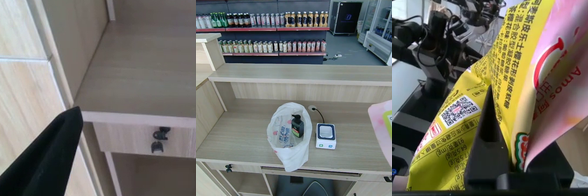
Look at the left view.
Operator: Depth of the surface at [172, 1] from the viewer?
(A) 378 cm
(B) 172 cm
(C) 78 cm
Robot: C
Operator: What depth would a depth sensor at the camera report for the surface at [31, 76]?
(A) 111 cm
(B) 35 cm
(C) 76 cm
(D) 52 cm
Robot: D
Operator: Need depth of the surface at [66, 79] from the camera.
(A) 31 cm
(B) 18 cm
(C) 92 cm
(D) 53 cm
Robot: D
Operator: Quick one: depth of the surface at [137, 178]?
(A) 214 cm
(B) 47 cm
(C) 100 cm
(D) 457 cm
Robot: C
Operator: Distance of the surface at [155, 106] from the lens?
(A) 109 cm
(B) 53 cm
(C) 225 cm
(D) 25 cm
Robot: B
Operator: Give me the difference in range between the surface at [170, 20] and the surface at [170, 134], the first being farther.
(A) 65 cm
(B) 18 cm
(C) 34 cm
(D) 125 cm
Robot: B
